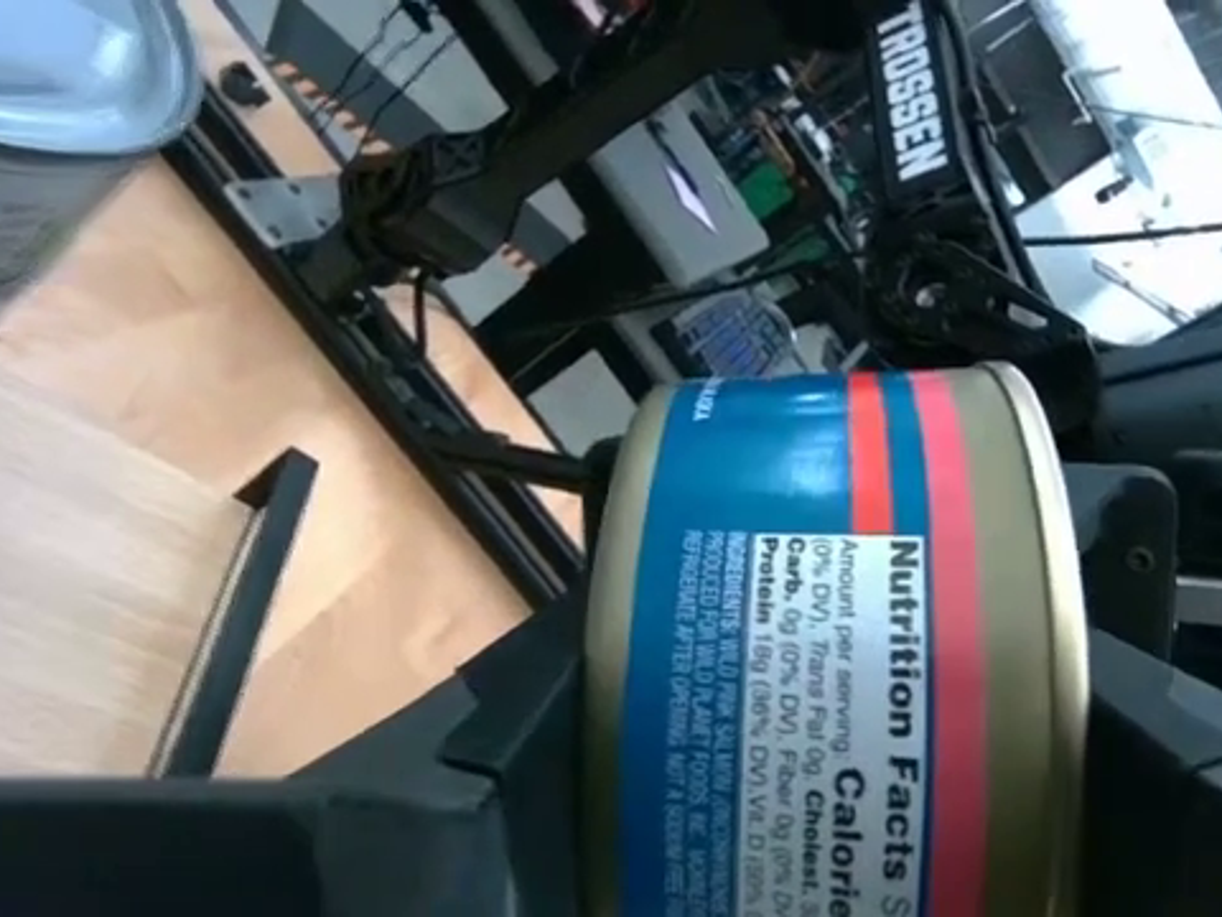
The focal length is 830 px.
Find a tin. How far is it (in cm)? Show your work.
Position in the image: (833, 709)
Opposite edges: (586, 640), (1083, 640)
Span in the image = 1083 - 586 = 497 px
Physical span: about 4.5 cm
Depth = focal length * physical span / span in the image = 830 * 4.5 / 497 = 7.5 cm
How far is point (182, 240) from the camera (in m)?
0.530
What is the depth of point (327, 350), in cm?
58.5
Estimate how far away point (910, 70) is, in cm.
33.2
